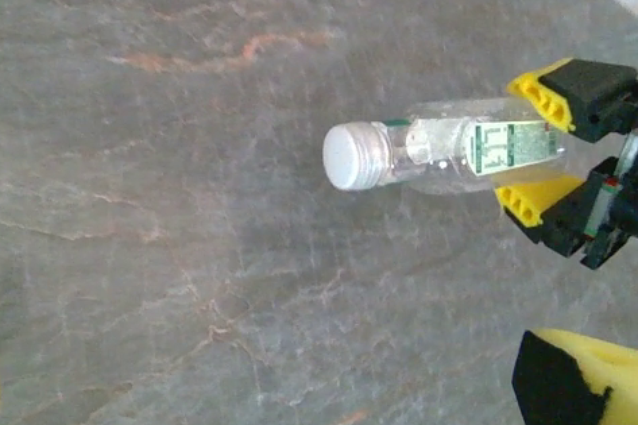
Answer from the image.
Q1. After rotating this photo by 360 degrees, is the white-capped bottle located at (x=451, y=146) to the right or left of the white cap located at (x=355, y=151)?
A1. right

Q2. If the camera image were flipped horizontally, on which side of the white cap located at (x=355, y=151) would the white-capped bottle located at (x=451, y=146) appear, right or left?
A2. left

